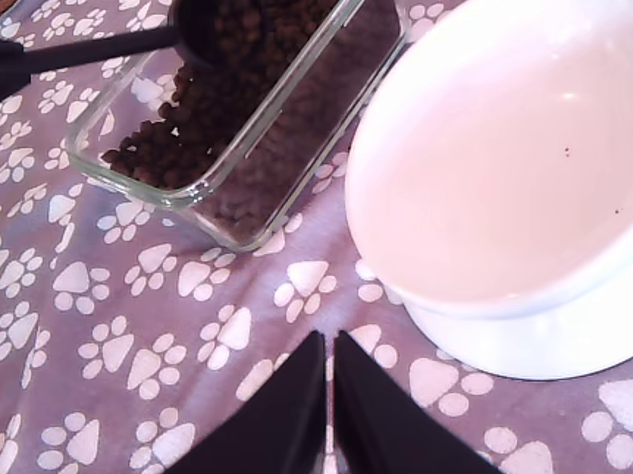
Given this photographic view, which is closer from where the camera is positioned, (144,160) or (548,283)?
(548,283)

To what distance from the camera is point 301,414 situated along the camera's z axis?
9.6cm

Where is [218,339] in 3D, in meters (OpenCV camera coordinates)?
(-0.046, 0.048, 0.312)

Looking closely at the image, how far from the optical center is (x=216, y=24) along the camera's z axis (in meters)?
0.317

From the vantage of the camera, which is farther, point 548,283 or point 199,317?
point 199,317

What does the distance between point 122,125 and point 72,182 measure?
0.084 metres

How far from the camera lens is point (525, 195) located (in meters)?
0.238

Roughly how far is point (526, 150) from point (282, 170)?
119 millimetres

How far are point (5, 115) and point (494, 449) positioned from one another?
460 mm

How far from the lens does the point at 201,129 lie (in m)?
0.346

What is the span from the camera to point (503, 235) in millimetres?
231

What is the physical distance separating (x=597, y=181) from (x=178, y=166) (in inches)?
8.06

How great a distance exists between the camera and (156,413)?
1.006ft

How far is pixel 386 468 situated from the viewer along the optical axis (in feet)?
0.271

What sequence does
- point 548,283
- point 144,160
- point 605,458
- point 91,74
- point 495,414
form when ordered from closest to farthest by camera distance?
1. point 548,283
2. point 605,458
3. point 495,414
4. point 144,160
5. point 91,74

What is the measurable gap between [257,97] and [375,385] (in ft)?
0.815

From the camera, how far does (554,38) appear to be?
0.783ft

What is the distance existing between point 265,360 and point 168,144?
13.6cm

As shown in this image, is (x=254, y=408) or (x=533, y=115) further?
(x=533, y=115)

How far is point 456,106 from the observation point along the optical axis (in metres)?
0.263

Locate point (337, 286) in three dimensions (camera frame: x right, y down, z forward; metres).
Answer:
(0.009, 0.022, 0.299)

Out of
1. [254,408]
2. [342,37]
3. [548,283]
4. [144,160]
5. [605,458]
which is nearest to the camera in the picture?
[254,408]

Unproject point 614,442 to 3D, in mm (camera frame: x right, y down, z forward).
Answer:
(98, 68, 222)
